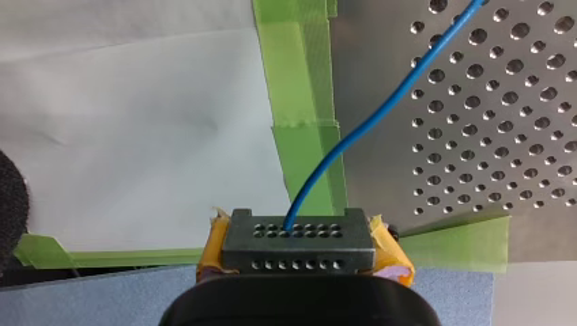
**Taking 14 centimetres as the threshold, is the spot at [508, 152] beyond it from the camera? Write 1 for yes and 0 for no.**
1

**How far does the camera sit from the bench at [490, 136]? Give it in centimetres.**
Around 25.5 centimetres.

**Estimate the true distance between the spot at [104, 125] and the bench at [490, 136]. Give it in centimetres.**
Approximately 25.9 centimetres.

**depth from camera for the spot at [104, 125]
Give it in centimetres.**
I'd say 29.2 centimetres.

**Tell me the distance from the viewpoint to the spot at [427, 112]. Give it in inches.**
About 9.8 inches.

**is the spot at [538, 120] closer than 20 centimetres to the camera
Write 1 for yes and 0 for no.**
0

